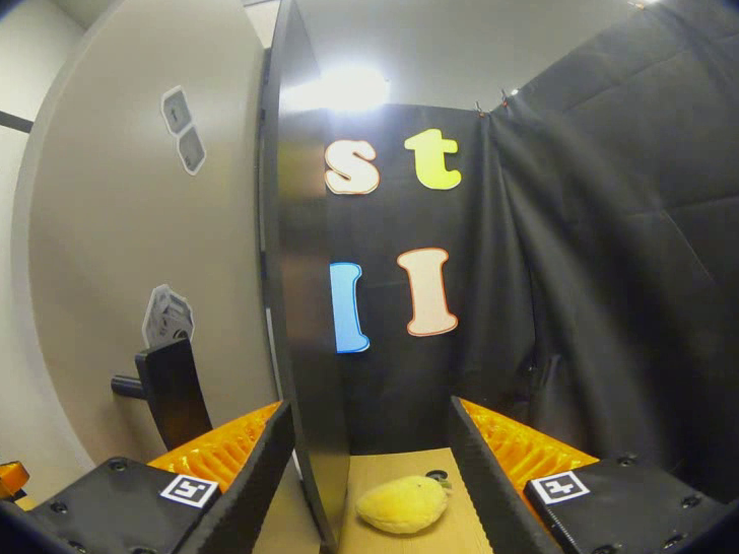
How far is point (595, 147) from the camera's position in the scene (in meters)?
0.621

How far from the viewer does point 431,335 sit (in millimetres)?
977

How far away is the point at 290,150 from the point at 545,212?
0.815 meters

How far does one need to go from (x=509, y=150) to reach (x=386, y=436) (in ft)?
3.899

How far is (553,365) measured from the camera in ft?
2.718

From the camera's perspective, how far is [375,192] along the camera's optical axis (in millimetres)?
993

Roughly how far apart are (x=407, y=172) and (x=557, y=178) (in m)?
0.495

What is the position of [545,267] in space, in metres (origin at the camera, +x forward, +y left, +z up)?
(0.861, -0.523, 0.030)

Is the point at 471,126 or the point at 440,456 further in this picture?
the point at 471,126

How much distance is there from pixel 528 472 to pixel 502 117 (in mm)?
1323

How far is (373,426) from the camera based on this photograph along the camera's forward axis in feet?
2.961

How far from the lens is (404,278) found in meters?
0.978

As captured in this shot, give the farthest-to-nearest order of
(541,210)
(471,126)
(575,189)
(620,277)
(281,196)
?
(471,126) > (541,210) > (575,189) > (620,277) > (281,196)

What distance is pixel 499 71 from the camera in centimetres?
113.6

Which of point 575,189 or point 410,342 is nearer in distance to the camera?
point 575,189

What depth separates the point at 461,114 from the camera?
45.06 inches

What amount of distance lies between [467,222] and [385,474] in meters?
0.912

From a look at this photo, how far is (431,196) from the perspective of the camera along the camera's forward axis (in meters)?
1.042

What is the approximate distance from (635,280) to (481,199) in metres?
0.655

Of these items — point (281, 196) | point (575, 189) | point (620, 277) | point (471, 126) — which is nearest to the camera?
point (281, 196)

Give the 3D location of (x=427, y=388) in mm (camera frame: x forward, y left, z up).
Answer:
(958, -184, -399)

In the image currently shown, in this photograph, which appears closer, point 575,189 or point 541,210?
point 575,189

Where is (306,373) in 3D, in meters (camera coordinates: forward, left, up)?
(0.355, 0.073, -0.128)
